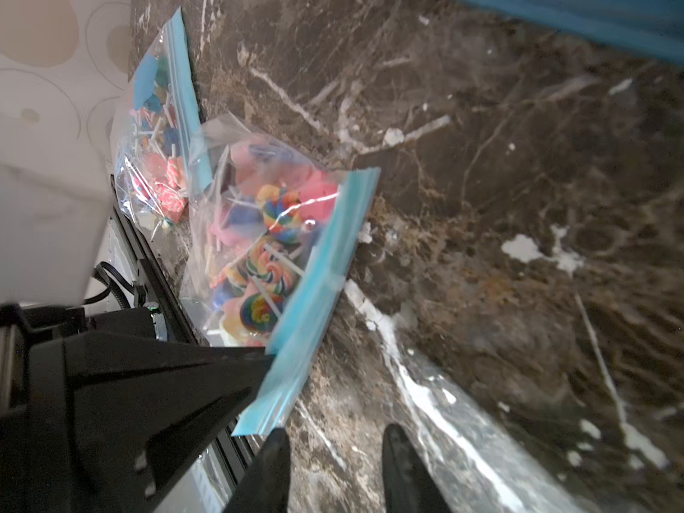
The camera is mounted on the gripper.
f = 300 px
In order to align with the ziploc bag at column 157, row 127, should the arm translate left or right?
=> left
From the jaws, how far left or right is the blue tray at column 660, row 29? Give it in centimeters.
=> 7.1 to the right
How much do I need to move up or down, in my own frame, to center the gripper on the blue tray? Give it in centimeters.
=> 10.2 up
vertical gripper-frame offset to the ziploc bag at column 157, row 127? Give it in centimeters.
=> 7.3 up
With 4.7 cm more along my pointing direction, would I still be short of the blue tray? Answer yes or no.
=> No
